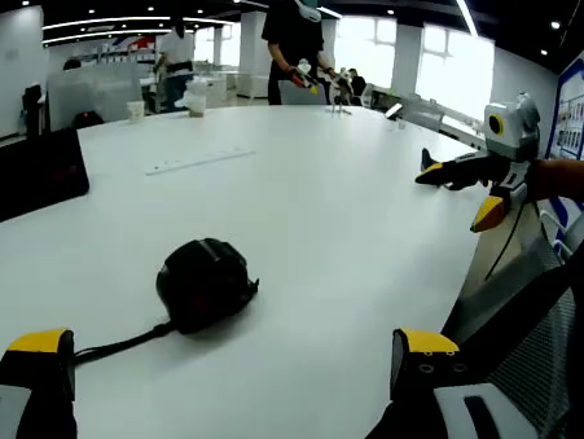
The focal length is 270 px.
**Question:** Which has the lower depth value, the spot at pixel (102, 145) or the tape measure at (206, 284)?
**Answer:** the tape measure at (206, 284)

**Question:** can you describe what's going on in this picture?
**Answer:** it's a wide view over a big white table in a bright office-like room, with a rounded black object with a strap sitting near the gripper's black and yellow fingers. another gripper is held over the table on the right, and someone in dark clothes stands at the far end holding similar devices. there are more people, desks and windows in the background.

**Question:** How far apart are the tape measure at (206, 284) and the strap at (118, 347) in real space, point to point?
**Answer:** about 0.118 meters

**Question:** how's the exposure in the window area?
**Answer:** the windows are blown out to nearly pure white.

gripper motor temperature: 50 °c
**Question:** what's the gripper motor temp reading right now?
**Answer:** 50 °c

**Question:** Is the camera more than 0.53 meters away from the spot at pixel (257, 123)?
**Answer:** yes

